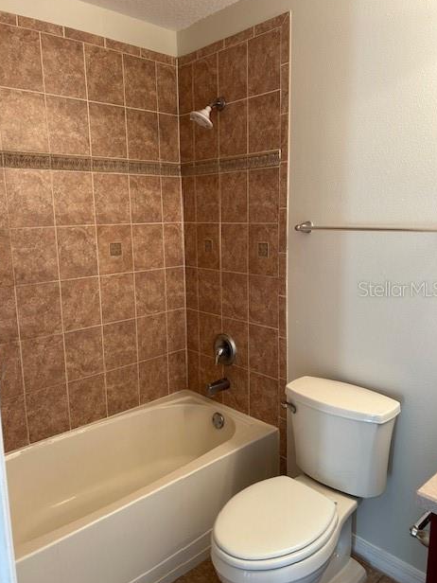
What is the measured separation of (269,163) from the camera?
2.07 meters

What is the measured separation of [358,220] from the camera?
1782 millimetres

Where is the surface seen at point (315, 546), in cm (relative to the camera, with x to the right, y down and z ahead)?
(31, 81, 143)

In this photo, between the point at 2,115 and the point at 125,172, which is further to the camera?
the point at 125,172

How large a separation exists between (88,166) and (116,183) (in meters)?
0.17

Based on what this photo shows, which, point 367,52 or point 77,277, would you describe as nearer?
point 367,52

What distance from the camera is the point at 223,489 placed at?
2.05 meters

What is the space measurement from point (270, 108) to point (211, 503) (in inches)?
70.9

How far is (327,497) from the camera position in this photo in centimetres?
172

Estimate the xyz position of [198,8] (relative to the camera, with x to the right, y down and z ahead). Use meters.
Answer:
(-0.10, -1.37, 2.16)

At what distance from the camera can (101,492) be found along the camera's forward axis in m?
2.28

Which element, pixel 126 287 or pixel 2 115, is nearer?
pixel 2 115

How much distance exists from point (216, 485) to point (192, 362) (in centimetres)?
85

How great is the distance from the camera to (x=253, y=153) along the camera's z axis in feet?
6.99

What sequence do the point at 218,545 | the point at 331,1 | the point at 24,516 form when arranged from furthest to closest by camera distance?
the point at 24,516 > the point at 331,1 > the point at 218,545

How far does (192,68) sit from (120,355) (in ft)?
5.21

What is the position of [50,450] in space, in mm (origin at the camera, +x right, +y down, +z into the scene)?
(-813, 772, 2176)

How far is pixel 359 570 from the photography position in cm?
187

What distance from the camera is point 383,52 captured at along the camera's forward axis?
163 centimetres

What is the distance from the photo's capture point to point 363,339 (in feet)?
6.02

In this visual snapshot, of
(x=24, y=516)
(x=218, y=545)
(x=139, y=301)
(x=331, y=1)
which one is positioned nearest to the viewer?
(x=218, y=545)

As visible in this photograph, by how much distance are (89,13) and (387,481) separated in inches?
98.0

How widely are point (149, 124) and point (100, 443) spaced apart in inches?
67.3
